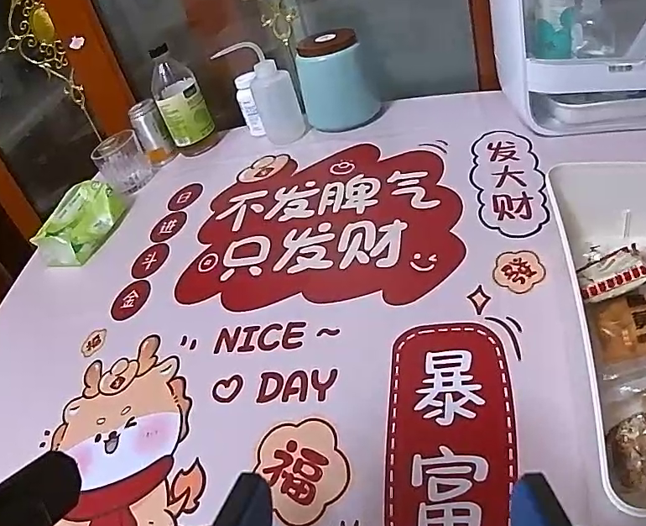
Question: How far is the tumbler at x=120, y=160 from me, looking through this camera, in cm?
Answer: 82 cm

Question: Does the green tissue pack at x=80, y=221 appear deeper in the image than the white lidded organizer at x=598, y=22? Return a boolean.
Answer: True

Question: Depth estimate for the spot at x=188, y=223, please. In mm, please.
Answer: 681 mm

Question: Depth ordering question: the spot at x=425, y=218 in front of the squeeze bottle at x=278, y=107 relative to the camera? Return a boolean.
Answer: True

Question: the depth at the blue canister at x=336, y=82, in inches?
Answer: 28 in

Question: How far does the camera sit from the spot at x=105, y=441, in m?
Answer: 0.45 m

